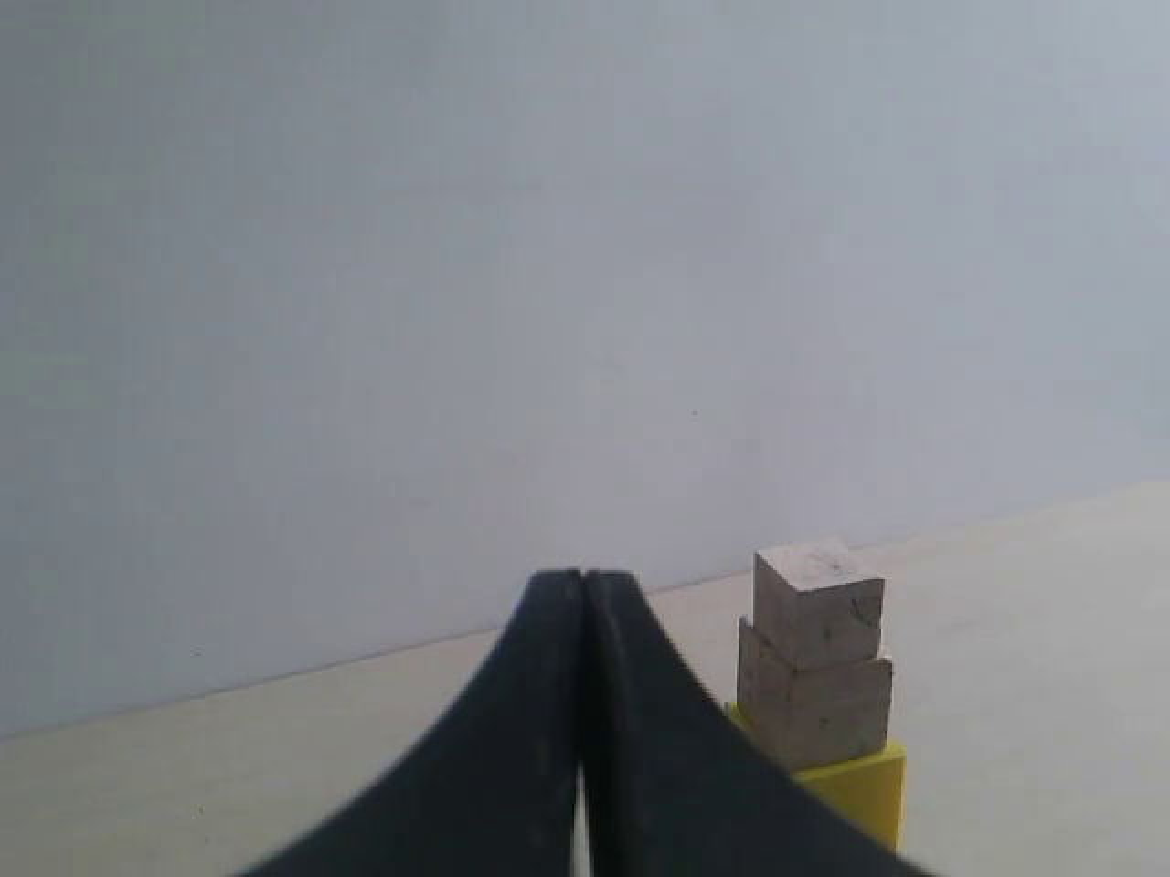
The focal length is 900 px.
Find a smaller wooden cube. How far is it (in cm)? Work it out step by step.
Position in the image: (814, 594)
Edges: (754, 613), (881, 595)
Span in pixels = √((881 − 754)² + (613 − 595)²) = 128 px
Actual span ≈ 5.6 cm
Depth = focal length × actual span ÷ span in pixels = 900 × 5.6 ÷ 128 = 39.4 cm
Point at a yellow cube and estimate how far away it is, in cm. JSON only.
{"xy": [863, 786], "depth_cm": 39.9}
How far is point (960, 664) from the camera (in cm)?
70.0
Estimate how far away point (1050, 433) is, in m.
0.933
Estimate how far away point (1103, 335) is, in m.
0.920
